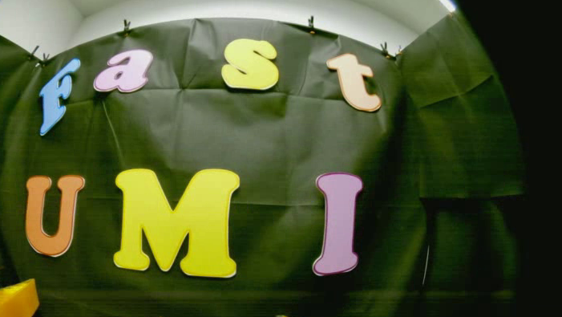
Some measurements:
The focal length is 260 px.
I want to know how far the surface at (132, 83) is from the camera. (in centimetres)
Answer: ~82.3cm
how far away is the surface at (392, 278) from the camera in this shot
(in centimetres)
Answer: ~79.2cm
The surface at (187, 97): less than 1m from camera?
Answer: Yep
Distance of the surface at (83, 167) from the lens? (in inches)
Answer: ~27.9in
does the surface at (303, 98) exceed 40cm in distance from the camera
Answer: Yep
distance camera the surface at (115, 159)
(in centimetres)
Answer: ~72.7cm
